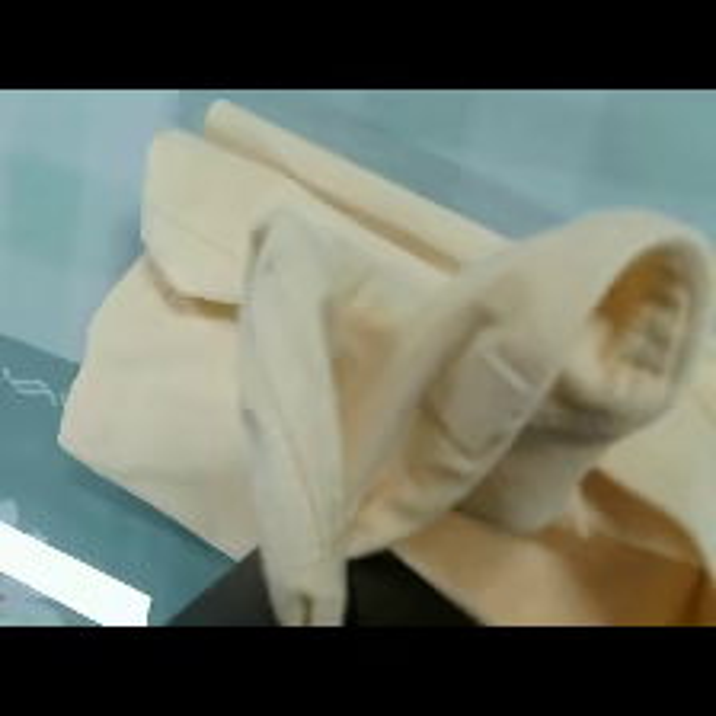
1. Are the camera and the spot at [81, 289] separated by more than 30 in?
(A) No (B) Yes
A
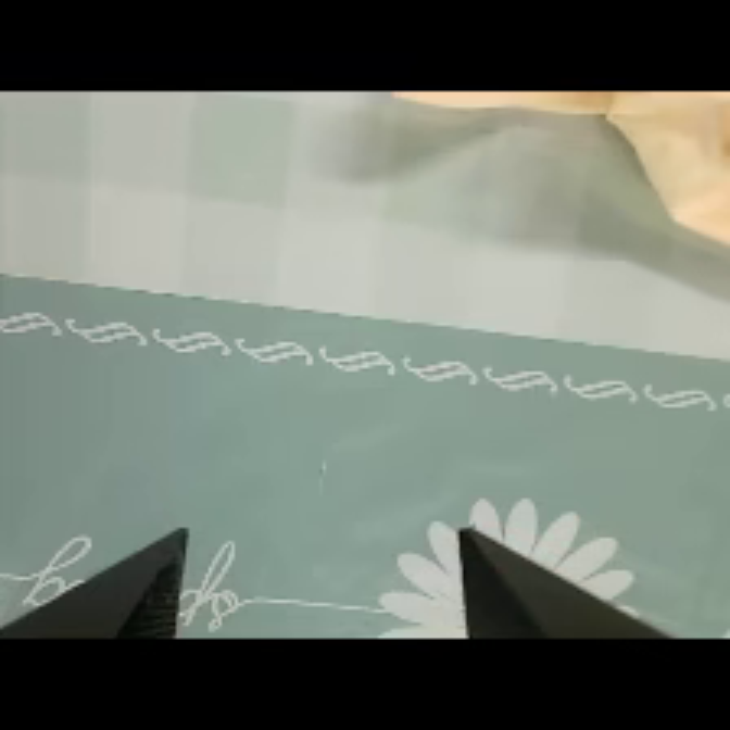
2. Are the camera and the spot at [382, 422] separated by more than 20 in?
(A) Yes (B) No
B
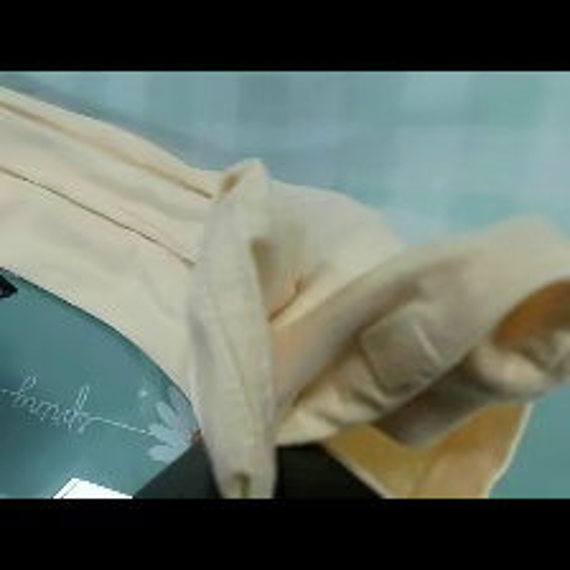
3. Are the camera and the spot at [517, 184] separated by more than 10 in?
(A) Yes (B) No
A
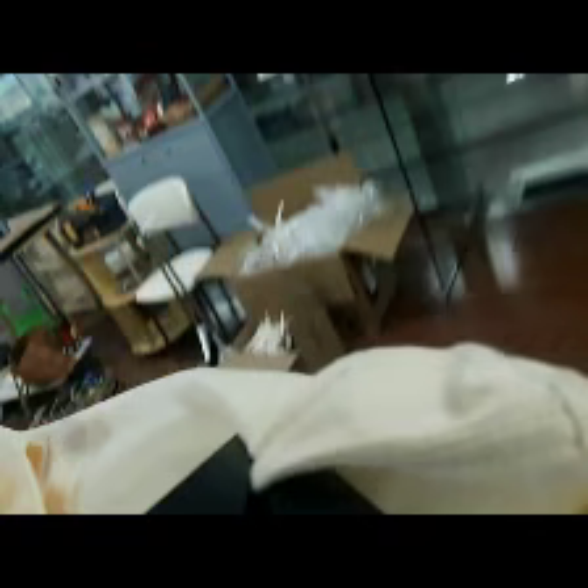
4. Are the camera and the spot at [368, 200] separated by more than 170 in?
(A) Yes (B) No
B
